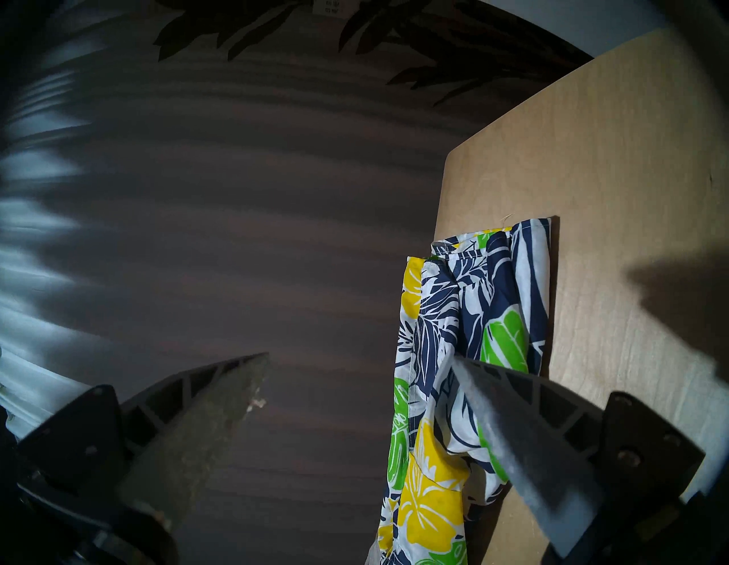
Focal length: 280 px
Query: Depth to the surface at (x=146, y=247), please.
Result: 0.884 meters
Query: Is the surface at (x=625, y=327) nearer the camera than the surface at (x=267, y=191) is?
Result: yep
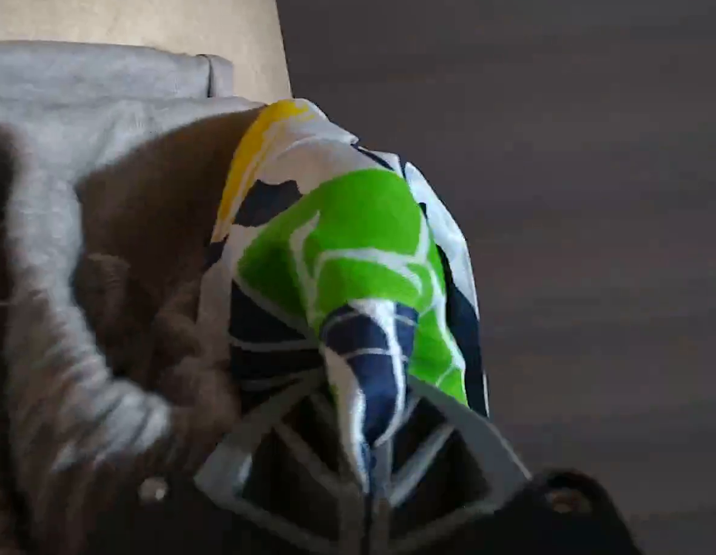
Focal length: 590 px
Query: Depth to the surface at (x=489, y=189), please.
Result: 0.913 meters
Query: Is the surface at (x=679, y=354) nearer the camera than the surface at (x=506, y=541) is?
Result: nope
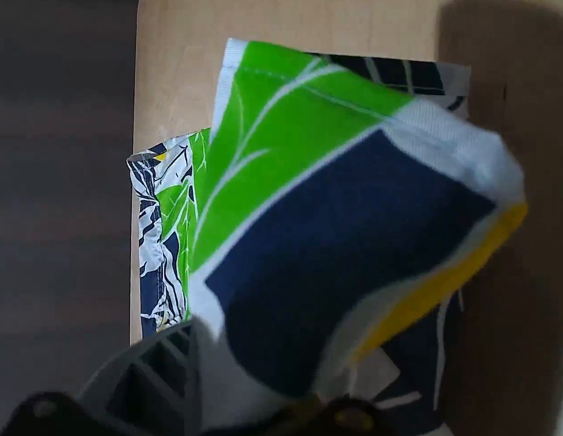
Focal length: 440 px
Query: Depth to the surface at (x=256, y=370), please.
Result: 0.092 meters
Query: Is the surface at (x=391, y=43) nearer the camera than the surface at (x=445, y=207) is?
Result: nope
